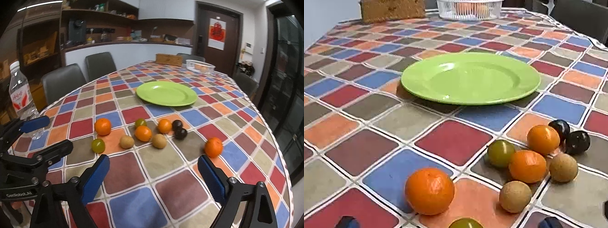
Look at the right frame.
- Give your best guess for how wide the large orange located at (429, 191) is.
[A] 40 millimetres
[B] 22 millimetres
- A
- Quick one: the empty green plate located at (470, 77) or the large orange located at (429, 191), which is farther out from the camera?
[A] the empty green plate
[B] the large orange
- A
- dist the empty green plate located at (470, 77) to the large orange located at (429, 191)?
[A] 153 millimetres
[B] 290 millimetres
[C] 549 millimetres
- B
